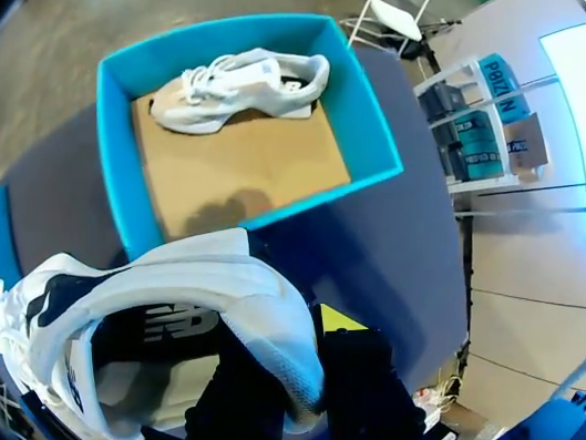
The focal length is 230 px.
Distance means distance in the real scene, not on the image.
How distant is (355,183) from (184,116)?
26.2 centimetres

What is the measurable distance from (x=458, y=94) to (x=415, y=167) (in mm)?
1409

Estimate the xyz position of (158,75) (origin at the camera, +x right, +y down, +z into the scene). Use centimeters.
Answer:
(-22.8, -23.8, 28.7)

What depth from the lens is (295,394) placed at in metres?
0.062

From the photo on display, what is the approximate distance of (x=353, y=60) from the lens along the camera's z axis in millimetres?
293

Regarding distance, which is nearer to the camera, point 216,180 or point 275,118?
point 216,180

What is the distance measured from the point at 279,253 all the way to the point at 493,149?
5.124ft

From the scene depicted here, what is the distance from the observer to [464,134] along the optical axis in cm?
111.0

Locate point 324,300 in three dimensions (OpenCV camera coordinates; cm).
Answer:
(5.7, 15.3, 41.9)

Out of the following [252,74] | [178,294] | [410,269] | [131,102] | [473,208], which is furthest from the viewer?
[473,208]

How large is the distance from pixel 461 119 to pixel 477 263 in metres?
1.209

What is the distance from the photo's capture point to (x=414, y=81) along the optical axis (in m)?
1.588

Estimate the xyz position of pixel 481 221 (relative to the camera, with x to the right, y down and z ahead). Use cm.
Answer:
(154.6, 0.9, 146.7)

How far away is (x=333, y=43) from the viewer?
1.009ft

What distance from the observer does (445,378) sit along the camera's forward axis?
5.407 ft

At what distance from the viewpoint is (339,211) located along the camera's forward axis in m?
0.433

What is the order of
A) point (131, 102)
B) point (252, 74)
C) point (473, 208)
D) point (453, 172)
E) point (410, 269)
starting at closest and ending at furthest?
point (252, 74) < point (131, 102) < point (410, 269) < point (453, 172) < point (473, 208)

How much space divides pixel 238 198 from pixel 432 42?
2546mm

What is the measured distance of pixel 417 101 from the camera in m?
0.516

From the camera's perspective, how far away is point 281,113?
37.9 cm

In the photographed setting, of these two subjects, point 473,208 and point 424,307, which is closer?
point 424,307

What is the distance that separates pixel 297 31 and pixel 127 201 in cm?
37.1

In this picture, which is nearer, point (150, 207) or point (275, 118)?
point (150, 207)
